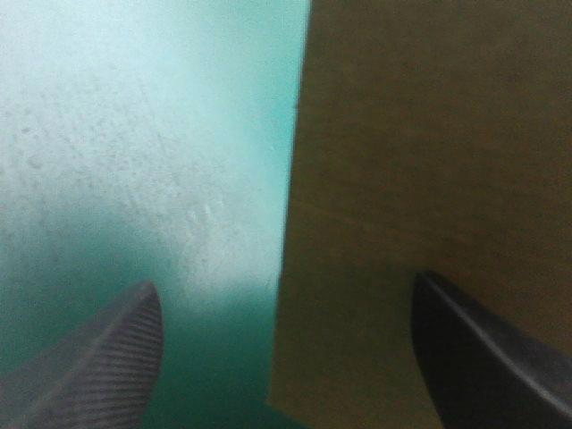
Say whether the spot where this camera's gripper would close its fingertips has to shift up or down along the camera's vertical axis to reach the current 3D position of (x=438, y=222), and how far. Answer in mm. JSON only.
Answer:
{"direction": "up", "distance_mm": 24}

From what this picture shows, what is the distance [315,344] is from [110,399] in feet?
0.244

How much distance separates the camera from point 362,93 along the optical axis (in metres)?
0.109

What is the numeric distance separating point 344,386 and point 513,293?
65 millimetres

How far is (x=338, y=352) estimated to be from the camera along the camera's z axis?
0.470 ft

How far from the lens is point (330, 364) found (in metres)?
0.147

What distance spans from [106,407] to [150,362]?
0.076 ft

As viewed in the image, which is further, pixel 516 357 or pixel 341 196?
pixel 341 196

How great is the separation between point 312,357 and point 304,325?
1.3cm

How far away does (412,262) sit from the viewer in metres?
0.120

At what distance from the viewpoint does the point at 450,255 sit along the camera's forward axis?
0.114 meters

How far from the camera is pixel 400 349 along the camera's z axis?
0.430 feet

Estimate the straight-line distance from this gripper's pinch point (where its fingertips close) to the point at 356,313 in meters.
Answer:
0.026

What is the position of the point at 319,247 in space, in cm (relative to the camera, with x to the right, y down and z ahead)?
(1.1, 1.6, 13.1)

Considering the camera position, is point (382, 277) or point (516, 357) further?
point (382, 277)

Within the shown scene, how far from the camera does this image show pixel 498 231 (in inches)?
4.19

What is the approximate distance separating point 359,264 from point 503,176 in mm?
45

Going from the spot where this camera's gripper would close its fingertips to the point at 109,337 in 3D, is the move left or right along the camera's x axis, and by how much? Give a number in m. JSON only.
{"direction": "left", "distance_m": 0.036}

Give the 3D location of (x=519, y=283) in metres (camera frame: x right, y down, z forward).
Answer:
(0.058, 0.022, 0.108)

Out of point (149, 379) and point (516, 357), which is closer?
point (516, 357)

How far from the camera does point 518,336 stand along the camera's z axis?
0.276 feet

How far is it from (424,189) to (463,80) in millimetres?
27

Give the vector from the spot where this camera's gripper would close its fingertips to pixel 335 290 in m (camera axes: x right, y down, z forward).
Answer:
(0.015, -0.002, 0.015)

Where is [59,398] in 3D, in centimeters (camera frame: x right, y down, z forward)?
(-3.4, 3.2, 6.9)

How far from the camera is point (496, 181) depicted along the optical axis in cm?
10.3
